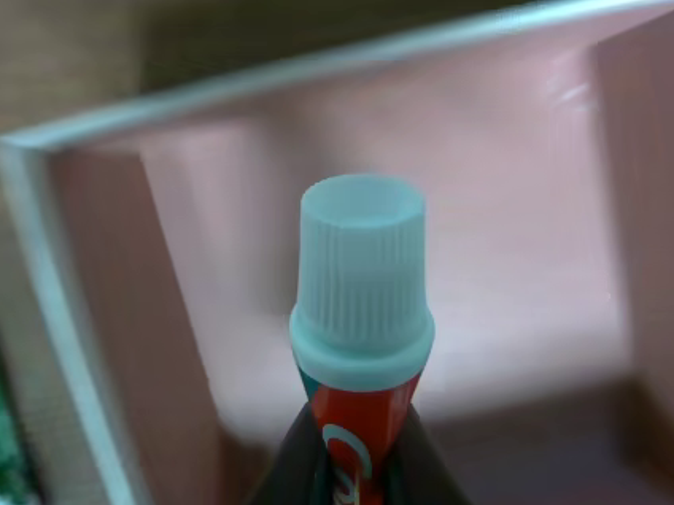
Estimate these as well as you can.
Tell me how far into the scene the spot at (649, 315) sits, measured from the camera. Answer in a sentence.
The range from the camera to the spot at (649, 315) is 21.9 cm.
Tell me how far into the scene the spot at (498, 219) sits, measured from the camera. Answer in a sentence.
The range from the camera to the spot at (498, 219) is 22.0 cm.
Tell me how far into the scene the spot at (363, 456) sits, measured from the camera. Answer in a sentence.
The range from the camera to the spot at (363, 456) is 7.4 cm.
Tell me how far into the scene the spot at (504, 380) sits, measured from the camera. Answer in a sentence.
The range from the camera to the spot at (504, 380) is 23.4 cm.
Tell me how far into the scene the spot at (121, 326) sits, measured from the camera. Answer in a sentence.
The range from the camera to the spot at (121, 326) is 22.4 cm.
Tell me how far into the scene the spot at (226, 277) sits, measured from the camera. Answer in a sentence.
The range from the camera to the spot at (226, 277) is 22.1 cm.
